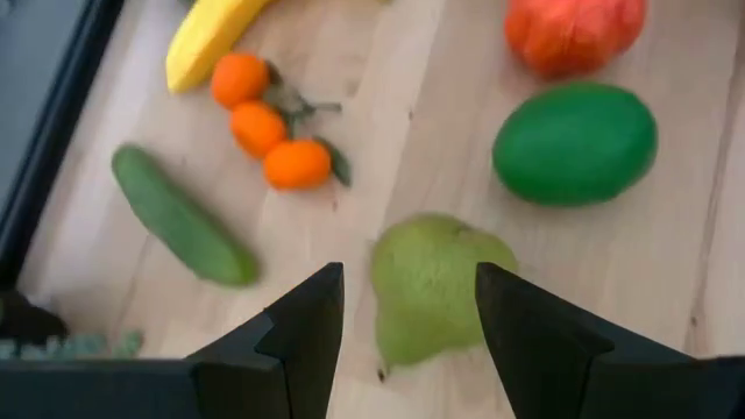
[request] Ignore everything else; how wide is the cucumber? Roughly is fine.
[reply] 0.04 m
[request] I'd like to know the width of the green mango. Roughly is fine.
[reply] 0.08 m
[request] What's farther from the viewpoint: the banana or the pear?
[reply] the banana
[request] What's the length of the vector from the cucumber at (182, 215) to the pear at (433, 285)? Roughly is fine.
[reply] 0.18 m
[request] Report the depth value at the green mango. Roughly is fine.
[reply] 0.18 m
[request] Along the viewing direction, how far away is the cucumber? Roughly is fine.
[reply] 0.26 m
